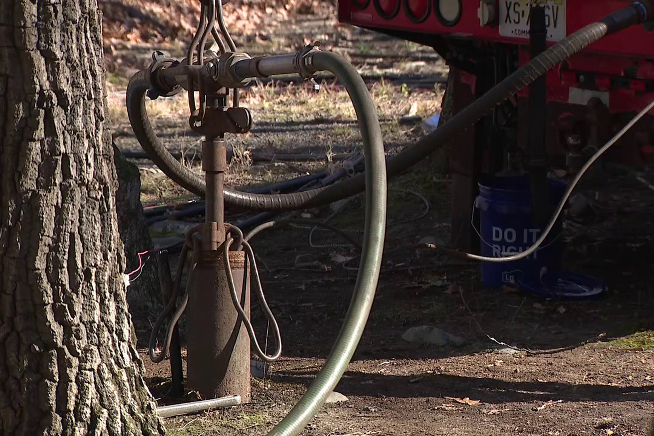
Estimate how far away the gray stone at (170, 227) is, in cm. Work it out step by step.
Opposite edges: (149, 229), (198, 223)
Real size ≈ 31.1 cm
Size in the image = √((198 - 149)² + (229 - 223)²) = 49 px
Focal length ≈ 1860 px
Distance = focal length · real size / size in the image = 1860 · 31.1 / 49 = 1180.5 cm
